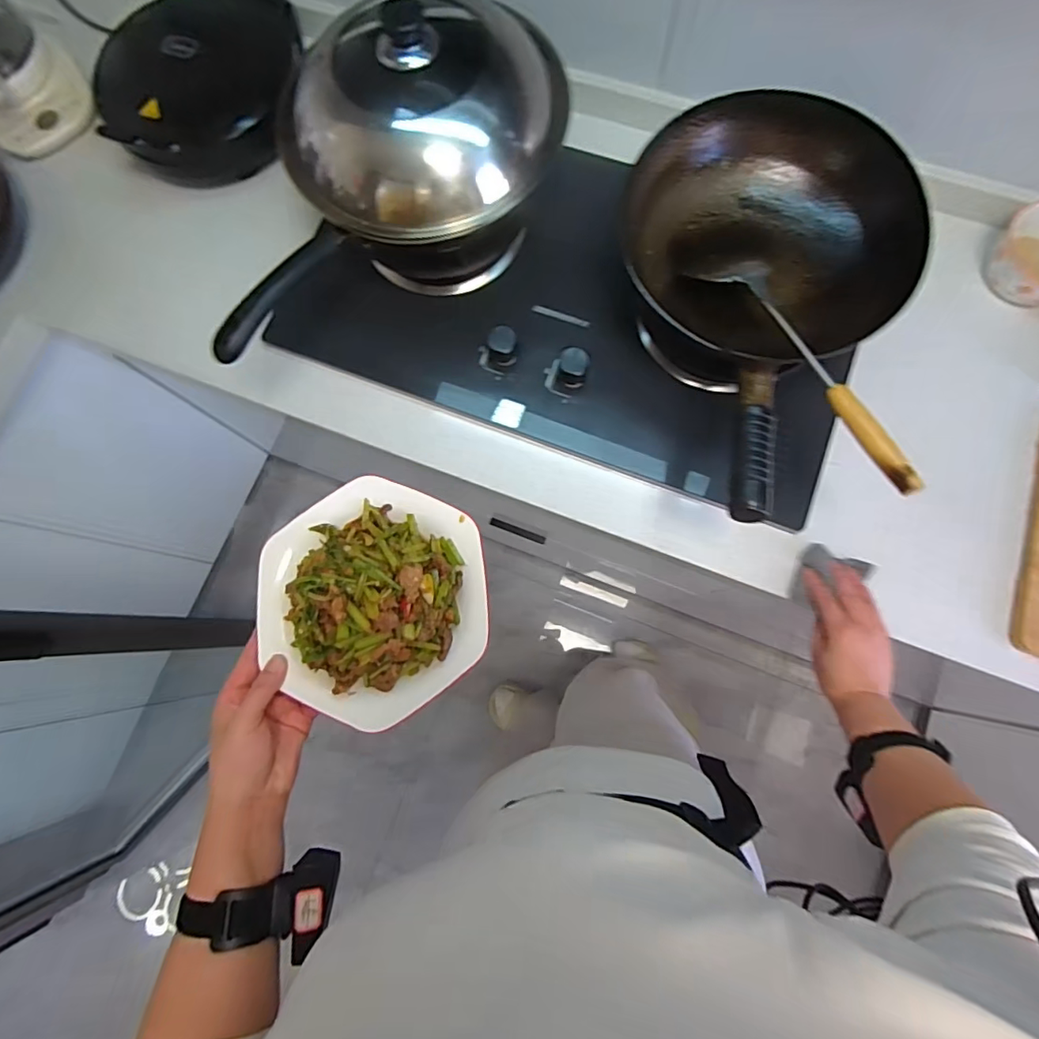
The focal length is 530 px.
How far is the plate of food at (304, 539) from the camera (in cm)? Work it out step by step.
Opposite edges: (371, 475), (371, 732)
Actual size ≈ 22.0 cm
Apparent size = 732 - 475 = 257 px
Distance from the camera = focal length * actual size / apparent size = 530 * 22.0 / 257 = 45.4 cm
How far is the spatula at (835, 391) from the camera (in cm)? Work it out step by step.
Opposite edges: (712, 272), (922, 487)
Actual size ≈ 29.4 cm
Apparent size = sqrt((922 - 712)^2 + (487 - 272)^2) = 301 px
Distance from the camera = focal length * actual size / apparent size = 530 * 29.4 / 301 = 51.8 cm
